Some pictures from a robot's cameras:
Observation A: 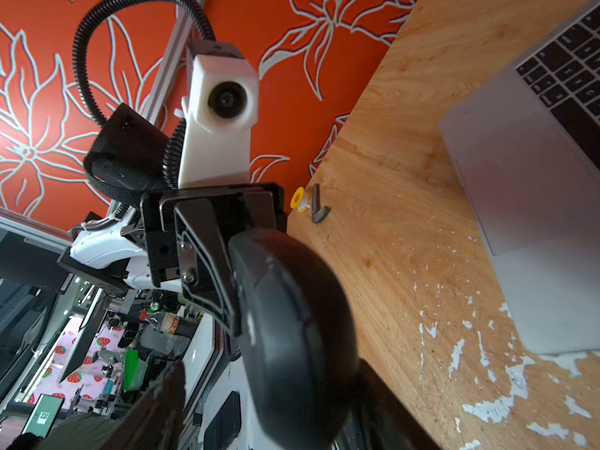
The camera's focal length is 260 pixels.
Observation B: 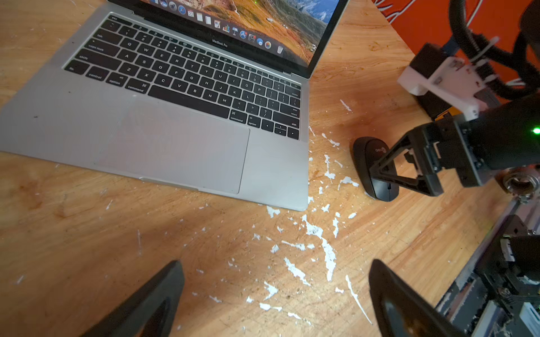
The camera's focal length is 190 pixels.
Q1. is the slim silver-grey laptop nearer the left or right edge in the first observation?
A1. right

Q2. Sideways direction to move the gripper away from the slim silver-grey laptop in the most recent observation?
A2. right

